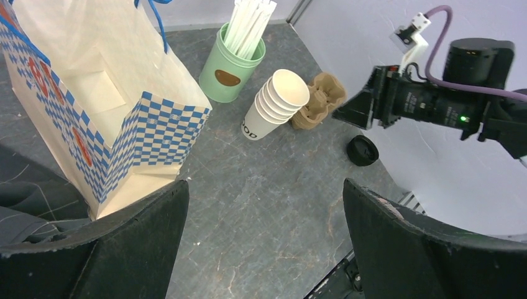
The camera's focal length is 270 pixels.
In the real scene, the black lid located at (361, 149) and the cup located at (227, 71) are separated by 45.9 centimetres, point to point.
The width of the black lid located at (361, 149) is 9.5 centimetres.
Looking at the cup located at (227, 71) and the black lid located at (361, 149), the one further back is the black lid.
